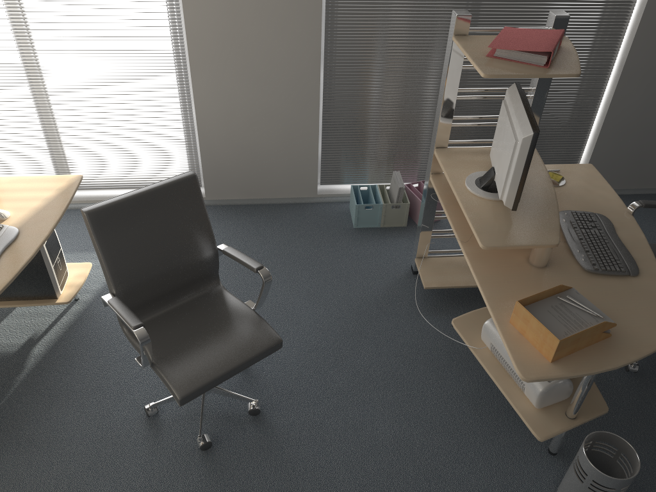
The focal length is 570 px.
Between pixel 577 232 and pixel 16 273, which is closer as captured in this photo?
pixel 16 273

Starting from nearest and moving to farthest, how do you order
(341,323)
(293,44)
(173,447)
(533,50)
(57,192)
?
(533,50) < (173,447) < (57,192) < (341,323) < (293,44)

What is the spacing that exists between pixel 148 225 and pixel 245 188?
174cm

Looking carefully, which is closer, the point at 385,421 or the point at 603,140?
the point at 385,421

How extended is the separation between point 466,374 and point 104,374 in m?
1.84

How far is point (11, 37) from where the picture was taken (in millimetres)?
3338

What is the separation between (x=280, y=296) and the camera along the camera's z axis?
335 cm

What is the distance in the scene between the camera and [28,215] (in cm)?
266

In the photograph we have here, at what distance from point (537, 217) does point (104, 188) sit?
2921mm

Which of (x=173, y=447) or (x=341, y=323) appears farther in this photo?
(x=341, y=323)

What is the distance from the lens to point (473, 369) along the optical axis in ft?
9.73

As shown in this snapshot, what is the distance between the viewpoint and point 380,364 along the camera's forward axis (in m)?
2.97

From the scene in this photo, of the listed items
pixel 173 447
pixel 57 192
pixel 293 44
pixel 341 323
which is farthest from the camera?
pixel 293 44

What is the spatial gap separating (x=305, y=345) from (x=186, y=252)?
3.04 feet

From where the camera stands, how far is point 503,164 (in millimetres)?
2494

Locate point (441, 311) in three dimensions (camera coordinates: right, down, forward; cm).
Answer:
(66, 38, 330)

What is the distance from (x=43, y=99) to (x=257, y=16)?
1.46m

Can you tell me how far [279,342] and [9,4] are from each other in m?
2.52

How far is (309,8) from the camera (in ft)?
10.9

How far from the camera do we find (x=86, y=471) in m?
2.45

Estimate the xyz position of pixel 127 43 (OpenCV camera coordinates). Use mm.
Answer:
(-1197, -1212, 3396)

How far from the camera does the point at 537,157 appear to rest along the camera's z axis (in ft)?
9.66

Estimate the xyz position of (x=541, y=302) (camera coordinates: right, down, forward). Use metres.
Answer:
(0.83, 0.22, 2.21)
